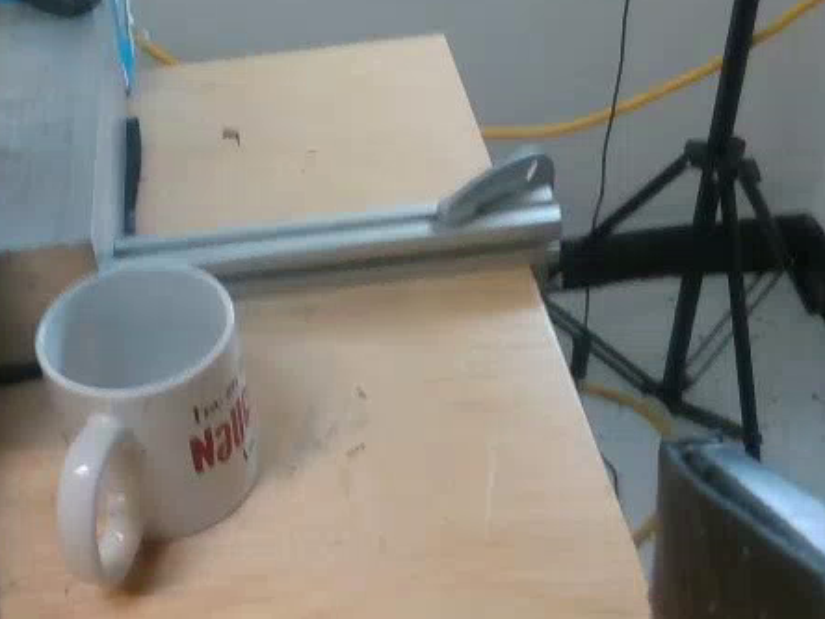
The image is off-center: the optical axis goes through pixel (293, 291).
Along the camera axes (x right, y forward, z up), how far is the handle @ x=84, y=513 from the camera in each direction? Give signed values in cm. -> (-7.7, 41.8, -8.2)
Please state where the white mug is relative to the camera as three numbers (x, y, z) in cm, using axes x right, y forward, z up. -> (-6.9, 50.0, -2.3)
